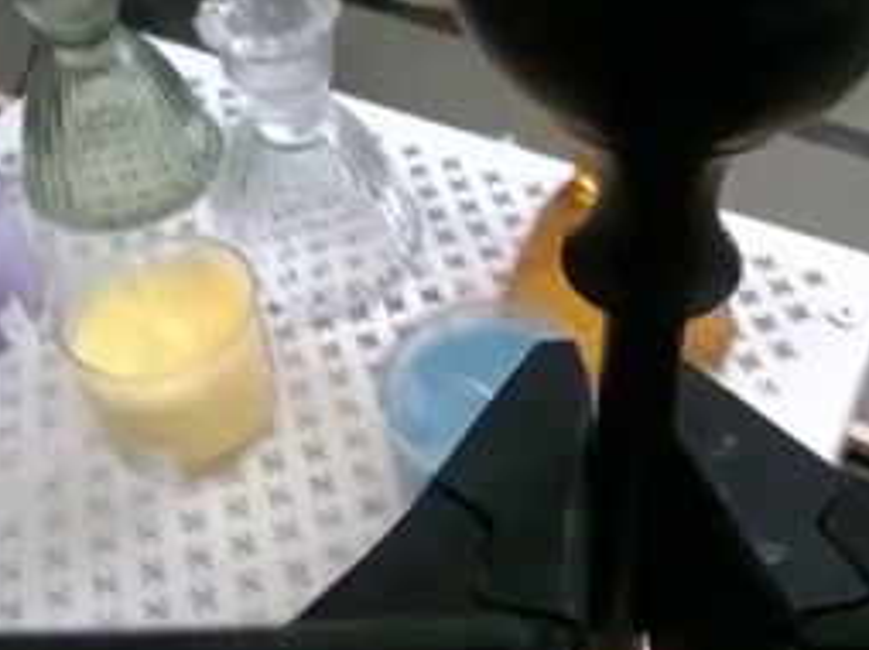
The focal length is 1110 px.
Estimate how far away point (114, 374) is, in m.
0.271
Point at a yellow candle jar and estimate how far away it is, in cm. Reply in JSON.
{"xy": [162, 319], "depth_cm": 28.5}
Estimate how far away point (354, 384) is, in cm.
32.0
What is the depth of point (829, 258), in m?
0.350
